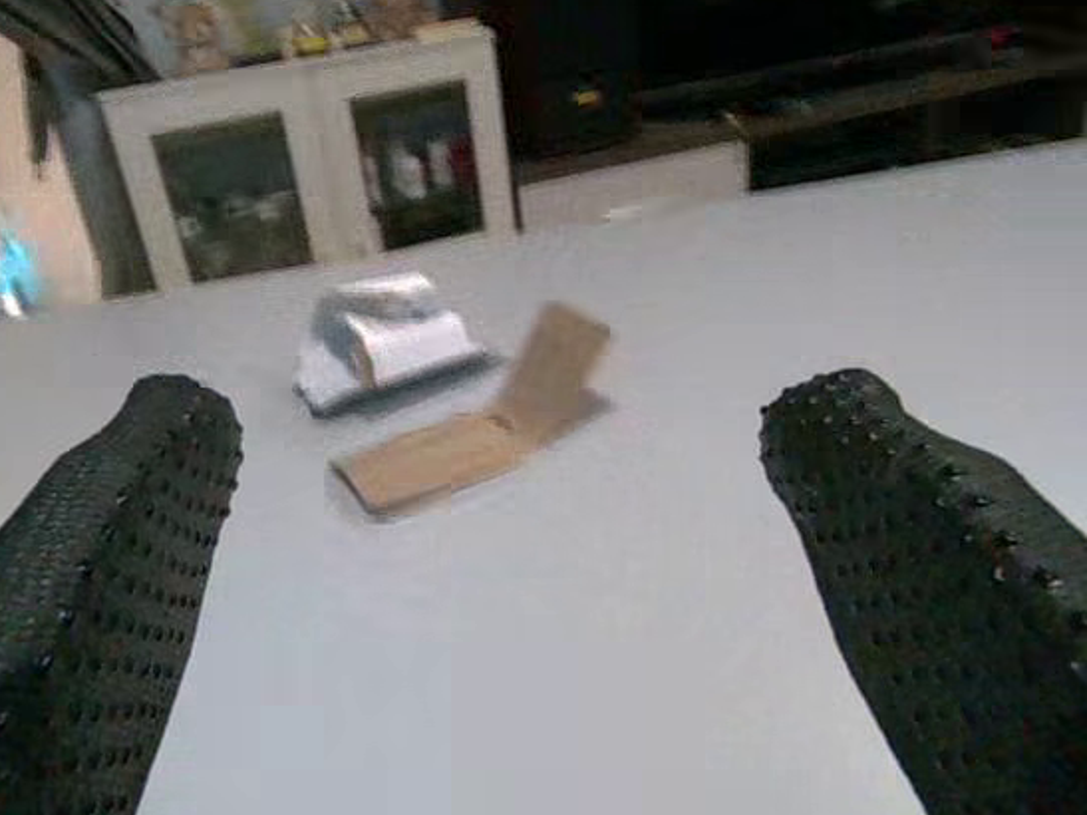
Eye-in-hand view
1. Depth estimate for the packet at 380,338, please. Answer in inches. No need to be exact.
17 in
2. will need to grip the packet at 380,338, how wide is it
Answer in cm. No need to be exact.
6 cm
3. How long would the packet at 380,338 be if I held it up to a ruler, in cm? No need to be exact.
9 cm
